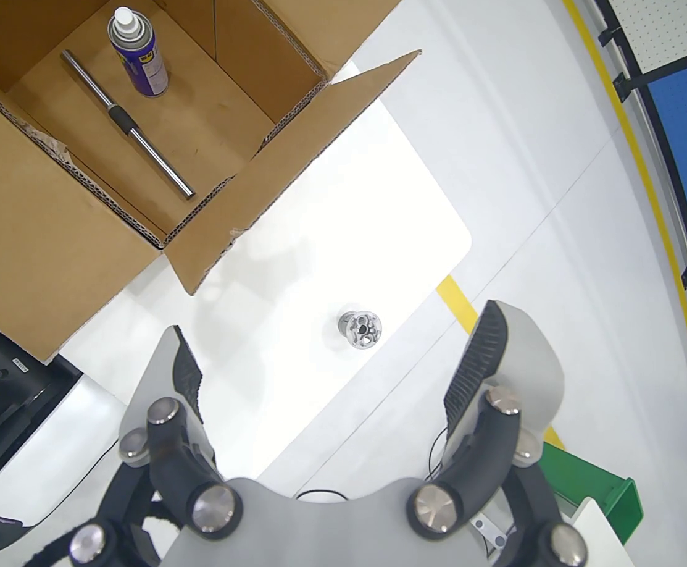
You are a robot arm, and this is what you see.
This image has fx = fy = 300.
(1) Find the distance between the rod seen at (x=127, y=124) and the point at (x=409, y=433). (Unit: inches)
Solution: 53.0 inches
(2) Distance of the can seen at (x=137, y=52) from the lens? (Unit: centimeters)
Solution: 29.2 centimeters
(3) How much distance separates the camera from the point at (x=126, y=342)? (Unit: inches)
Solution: 15.2 inches
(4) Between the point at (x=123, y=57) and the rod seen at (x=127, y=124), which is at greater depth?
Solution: the rod seen at (x=127, y=124)
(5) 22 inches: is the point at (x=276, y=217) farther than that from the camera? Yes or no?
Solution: no
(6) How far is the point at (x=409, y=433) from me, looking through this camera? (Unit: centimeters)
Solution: 124.6 centimeters
